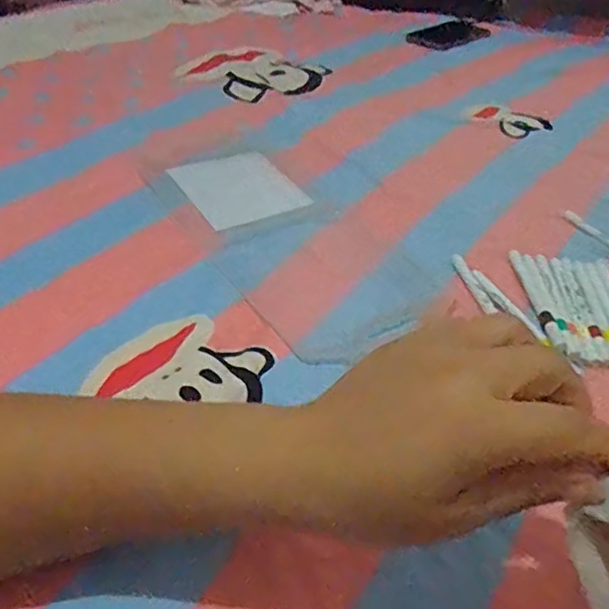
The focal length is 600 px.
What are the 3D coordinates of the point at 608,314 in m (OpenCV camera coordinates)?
(0.231, 0.008, 0.453)

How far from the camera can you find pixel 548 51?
3.293ft

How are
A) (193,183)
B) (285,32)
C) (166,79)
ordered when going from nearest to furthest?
(193,183)
(166,79)
(285,32)

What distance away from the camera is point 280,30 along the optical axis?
0.937 m

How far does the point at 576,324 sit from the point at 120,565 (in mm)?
347

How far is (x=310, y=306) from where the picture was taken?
474 millimetres

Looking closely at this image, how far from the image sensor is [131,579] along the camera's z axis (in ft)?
0.905

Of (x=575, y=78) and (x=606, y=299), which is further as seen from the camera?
(x=575, y=78)

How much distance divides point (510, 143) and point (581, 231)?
0.603 ft

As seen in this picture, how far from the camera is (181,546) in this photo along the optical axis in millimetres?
280

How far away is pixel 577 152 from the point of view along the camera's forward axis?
68.0 cm

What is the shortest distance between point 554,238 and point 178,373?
35.7cm

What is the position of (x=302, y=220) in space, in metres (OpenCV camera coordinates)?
(-0.002, -0.074, 0.523)

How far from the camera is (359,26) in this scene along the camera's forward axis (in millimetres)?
1005

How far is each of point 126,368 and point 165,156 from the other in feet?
0.970

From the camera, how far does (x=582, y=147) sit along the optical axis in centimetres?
69.1

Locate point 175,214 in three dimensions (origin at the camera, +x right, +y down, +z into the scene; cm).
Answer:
(-10.9, -7.6, 50.3)

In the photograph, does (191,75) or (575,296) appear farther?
(191,75)

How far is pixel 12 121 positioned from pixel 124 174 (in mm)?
162

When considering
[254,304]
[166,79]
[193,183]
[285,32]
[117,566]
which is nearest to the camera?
[117,566]

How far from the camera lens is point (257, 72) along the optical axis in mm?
807

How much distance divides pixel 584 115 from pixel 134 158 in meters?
0.582

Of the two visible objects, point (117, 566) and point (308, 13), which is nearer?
point (117, 566)
